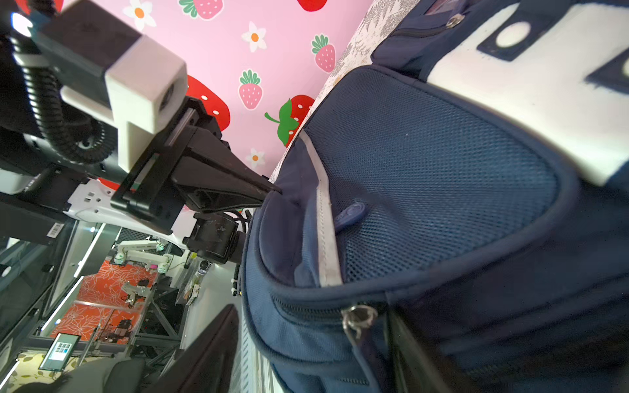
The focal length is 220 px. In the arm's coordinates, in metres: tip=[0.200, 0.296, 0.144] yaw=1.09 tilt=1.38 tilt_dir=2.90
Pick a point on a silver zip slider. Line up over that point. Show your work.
Silver zip slider: pixel (361, 314)
Spot straight below the gripper: (352, 329)
Gap right in the picture ≈ 0.022 m
Gap up in the picture ≈ -0.003 m
Picture right, in the arm's axes = (cos(yaw), sin(yaw)) = (cos(1.09), sin(1.09)) = (0.462, 0.887)
Picture up, in the arm's axes = (-sin(yaw), cos(yaw)) = (-0.887, 0.462)
Move = gap right × picture right + gap up × picture up = 0.022 × (0.462, 0.887) + (-0.003) × (-0.887, 0.462) = (0.013, 0.018) m
Target = tip + move = (0.200, 0.296) + (0.013, 0.018) = (0.213, 0.314) m
Length of the move = √(0.013² + 0.018²) = 0.022 m
Lined up to begin with (within 0.02 m)? 0.022 ≥ 0.02, so no
